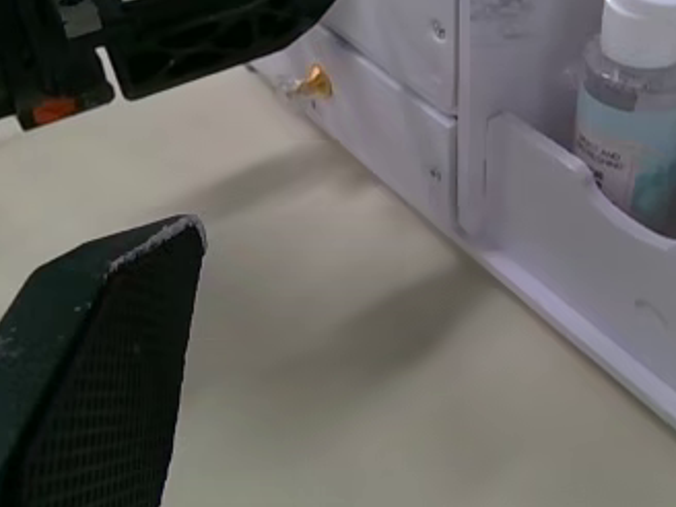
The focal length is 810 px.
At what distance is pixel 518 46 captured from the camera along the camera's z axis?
0.23 meters

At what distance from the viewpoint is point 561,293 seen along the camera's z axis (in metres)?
0.26

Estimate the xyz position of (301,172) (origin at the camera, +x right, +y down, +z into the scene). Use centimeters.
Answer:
(-1.4, -3.3, 33.0)

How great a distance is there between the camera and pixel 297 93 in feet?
1.09

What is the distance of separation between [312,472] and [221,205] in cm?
11.8

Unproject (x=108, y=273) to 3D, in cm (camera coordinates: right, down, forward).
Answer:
(-2.1, 0.2, 7.8)

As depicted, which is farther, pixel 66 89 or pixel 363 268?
pixel 363 268

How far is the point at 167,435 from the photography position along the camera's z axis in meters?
0.09

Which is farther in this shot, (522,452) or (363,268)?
(363,268)

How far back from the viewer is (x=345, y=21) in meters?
0.27

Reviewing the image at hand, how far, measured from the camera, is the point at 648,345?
235mm

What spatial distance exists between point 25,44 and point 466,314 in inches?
6.30

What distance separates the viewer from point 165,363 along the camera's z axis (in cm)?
8.9

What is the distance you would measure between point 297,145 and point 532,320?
0.13m

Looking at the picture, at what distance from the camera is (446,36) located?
0.732 feet

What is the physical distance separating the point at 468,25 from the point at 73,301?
16.7 cm

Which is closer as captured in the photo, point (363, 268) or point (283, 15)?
point (283, 15)

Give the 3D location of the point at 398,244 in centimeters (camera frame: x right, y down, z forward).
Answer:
(2.3, -0.4, 30.1)

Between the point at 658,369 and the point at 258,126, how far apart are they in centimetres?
19.3

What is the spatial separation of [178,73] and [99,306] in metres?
0.17

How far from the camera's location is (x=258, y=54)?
0.25m
